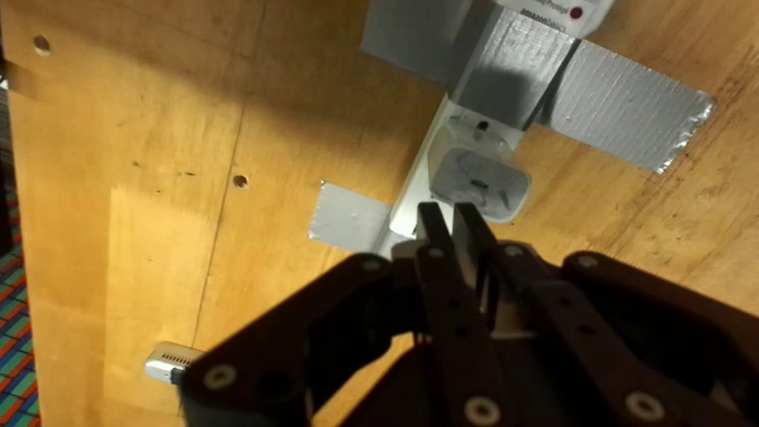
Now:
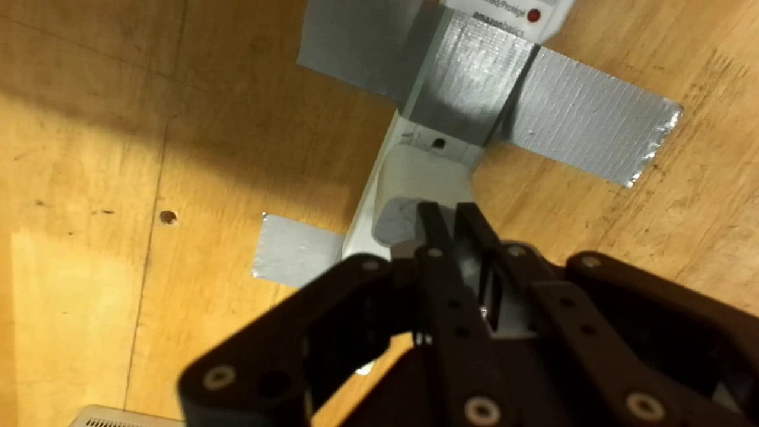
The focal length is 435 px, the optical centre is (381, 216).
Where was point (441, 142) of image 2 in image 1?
[485, 125]
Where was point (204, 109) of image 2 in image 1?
[277, 88]
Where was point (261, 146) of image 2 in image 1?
[324, 122]
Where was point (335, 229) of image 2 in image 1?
[384, 200]
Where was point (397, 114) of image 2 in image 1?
[446, 97]
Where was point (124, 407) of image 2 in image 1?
[192, 345]
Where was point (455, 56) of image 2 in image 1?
[502, 48]
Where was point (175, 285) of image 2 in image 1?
[241, 241]
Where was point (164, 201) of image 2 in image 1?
[238, 167]
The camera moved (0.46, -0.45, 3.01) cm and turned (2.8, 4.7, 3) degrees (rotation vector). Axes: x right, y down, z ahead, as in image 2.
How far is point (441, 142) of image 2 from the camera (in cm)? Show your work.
In image 1: (485, 125)
Lens distortion: small
With the camera's turn undone = (485, 125) rotated by (-2.8, -4.7, -3) degrees = (443, 144)
Disparity in x = 443 − 441 = 2 px, too small to triangulate
Depth by eye ≈ 19.7 cm
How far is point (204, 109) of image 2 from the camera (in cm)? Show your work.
In image 1: (277, 88)
Lens distortion: small
With the camera's turn undone = (277, 88) rotated by (-2.8, -4.7, -3) degrees = (234, 115)
Disparity in x = 234 − 204 = 30 px
Pixels from centre = 234 − 381 = -147 px
Depth = (focal length × move right − pixels from centre × move ahead) / disparity = (435 × 0.46 − (-147) × 3.01) / 30 = (200.1 − (-442.47)) / 30 = 642.57 / 30 = 21.4 cm
